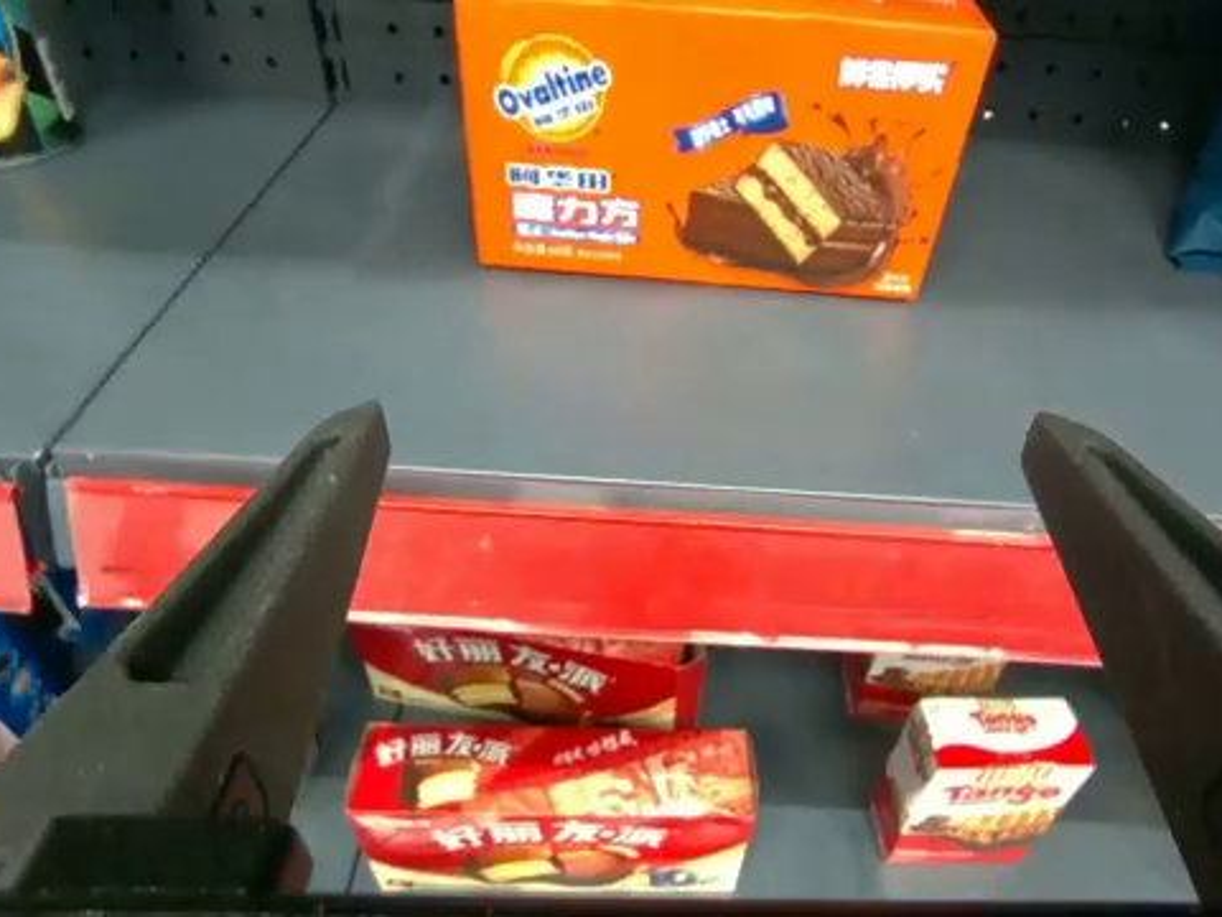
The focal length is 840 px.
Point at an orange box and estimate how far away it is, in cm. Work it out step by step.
Location: (716, 141)
Endpoints: (469, 150), (961, 150)
Size in the image = 961 - 469 = 492 px
Physical size ≈ 18.8 cm
Distance = focal length · physical size / size in the image = 840 · 18.8 / 492 = 32.1 cm
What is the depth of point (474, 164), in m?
0.321
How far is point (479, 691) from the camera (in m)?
0.590
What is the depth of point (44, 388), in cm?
27.6
